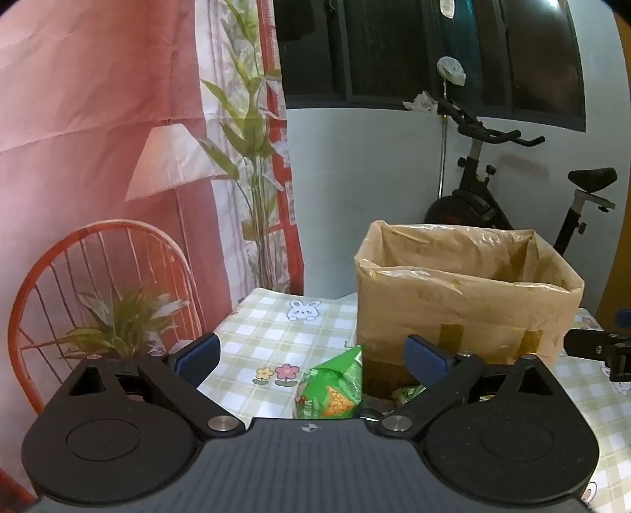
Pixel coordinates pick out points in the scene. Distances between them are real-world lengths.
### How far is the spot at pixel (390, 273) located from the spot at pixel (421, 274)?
Around 3.5 centimetres.

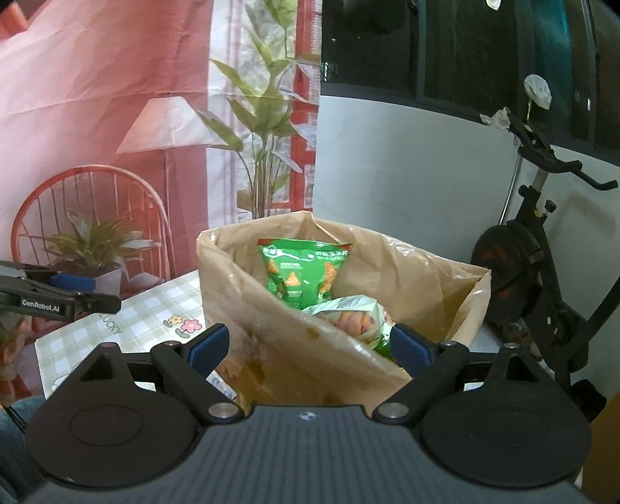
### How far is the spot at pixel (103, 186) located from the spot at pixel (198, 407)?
Around 61.1 centimetres.

